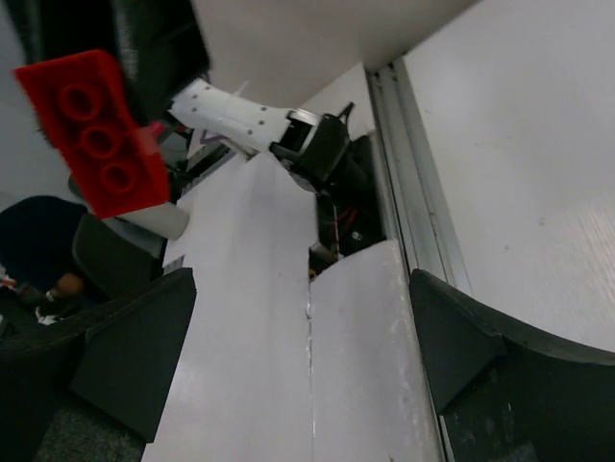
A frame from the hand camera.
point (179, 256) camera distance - 85.8 cm
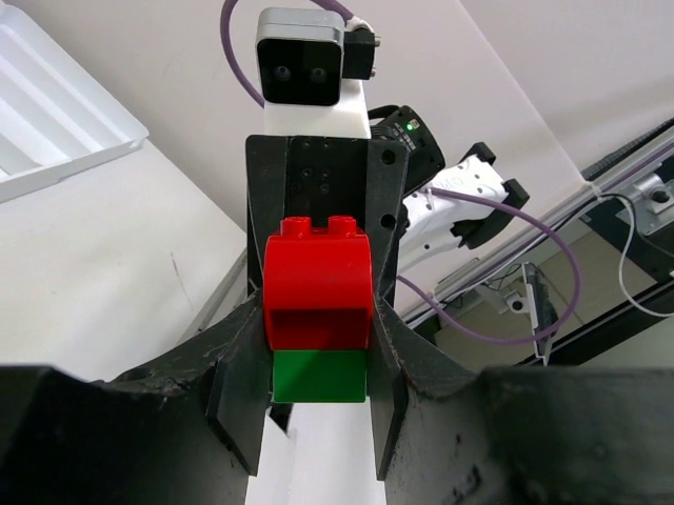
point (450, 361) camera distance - 8.5 cm
